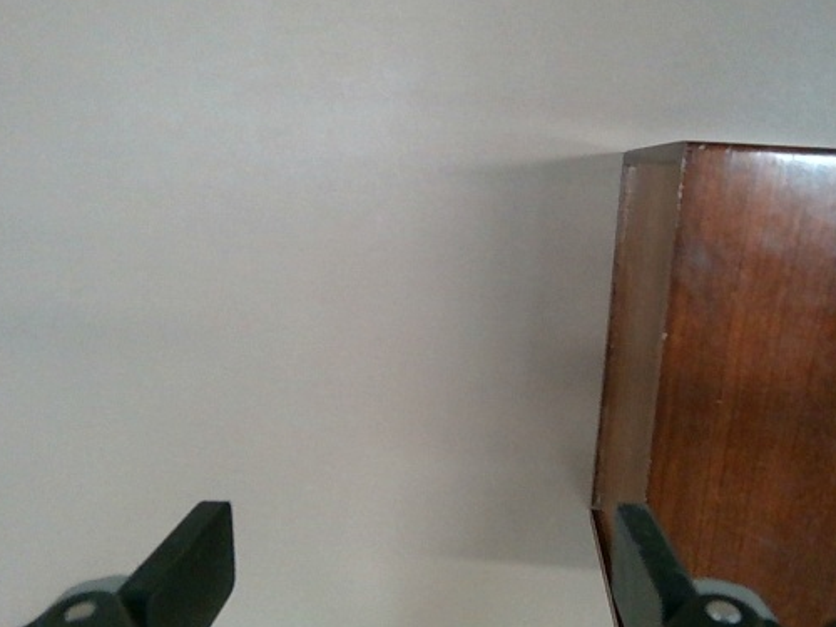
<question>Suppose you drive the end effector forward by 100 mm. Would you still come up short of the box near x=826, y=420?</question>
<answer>Yep</answer>
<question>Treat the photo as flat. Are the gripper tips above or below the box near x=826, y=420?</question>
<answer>Below</answer>
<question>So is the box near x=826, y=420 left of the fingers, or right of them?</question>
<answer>Right</answer>
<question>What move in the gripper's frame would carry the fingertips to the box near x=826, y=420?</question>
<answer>Right 229 mm, down 34 mm, forward 222 mm</answer>
